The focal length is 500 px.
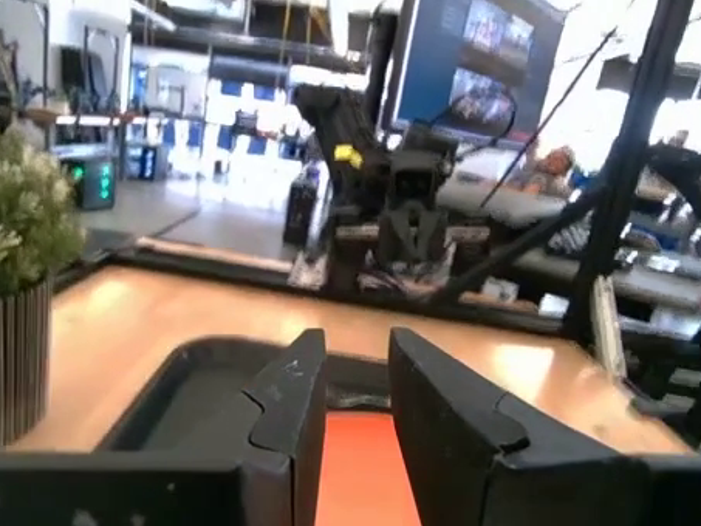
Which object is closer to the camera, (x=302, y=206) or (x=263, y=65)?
(x=302, y=206)

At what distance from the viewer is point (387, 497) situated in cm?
35.5

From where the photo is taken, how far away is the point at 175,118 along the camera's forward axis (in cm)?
512.7

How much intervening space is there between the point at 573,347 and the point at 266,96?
4.999m

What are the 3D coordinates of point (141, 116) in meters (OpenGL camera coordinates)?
(-2.167, 1.515, -5.031)

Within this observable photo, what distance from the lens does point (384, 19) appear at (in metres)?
1.068

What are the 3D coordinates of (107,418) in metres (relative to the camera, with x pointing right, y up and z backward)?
(-0.198, -0.127, -0.390)

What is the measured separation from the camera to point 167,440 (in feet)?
1.234

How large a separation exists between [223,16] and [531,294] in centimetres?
515.7

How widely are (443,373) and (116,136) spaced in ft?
17.658

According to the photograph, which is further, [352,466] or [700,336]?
[700,336]

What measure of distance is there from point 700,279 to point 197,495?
3.986 ft

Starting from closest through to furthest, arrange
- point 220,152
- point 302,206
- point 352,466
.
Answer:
point 352,466 < point 302,206 < point 220,152

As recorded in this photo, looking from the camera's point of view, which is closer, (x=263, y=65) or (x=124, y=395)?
(x=124, y=395)

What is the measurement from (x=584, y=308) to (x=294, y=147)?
4.842m

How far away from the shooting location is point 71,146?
13.407ft

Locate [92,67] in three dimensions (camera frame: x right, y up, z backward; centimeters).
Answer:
(-248.9, 188.7, -462.7)

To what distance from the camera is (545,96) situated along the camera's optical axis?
1.500 meters

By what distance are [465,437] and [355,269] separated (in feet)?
2.319

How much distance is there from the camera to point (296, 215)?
4.167 m

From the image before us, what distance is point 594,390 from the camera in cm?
62.7

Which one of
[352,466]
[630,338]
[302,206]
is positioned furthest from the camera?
[302,206]

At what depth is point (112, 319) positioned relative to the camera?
22.31 inches
